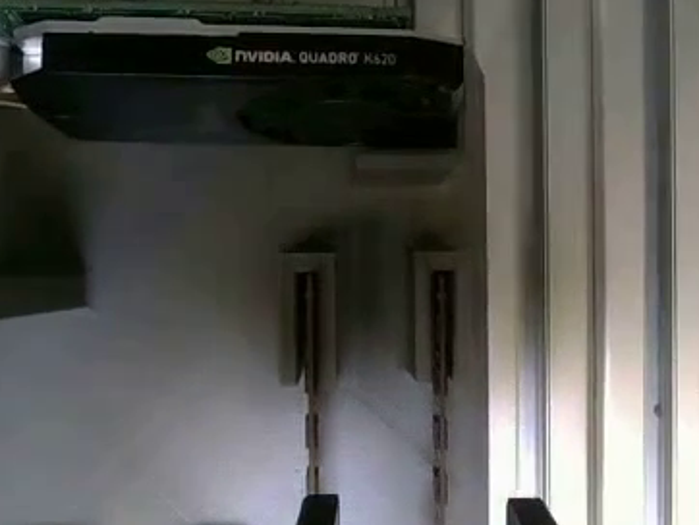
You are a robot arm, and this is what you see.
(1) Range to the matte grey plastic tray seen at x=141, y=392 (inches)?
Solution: 8.6 inches, roughly.
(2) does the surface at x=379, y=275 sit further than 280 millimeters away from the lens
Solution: No.
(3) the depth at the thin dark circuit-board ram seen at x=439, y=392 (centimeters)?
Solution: That's 21.8 centimeters.
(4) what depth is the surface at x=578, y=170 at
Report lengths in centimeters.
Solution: Approximately 22.8 centimeters.
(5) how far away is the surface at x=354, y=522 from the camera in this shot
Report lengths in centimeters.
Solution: Looks like 22.0 centimeters.
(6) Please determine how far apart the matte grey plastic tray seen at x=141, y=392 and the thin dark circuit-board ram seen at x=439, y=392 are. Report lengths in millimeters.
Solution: Best guess: 85 millimeters.
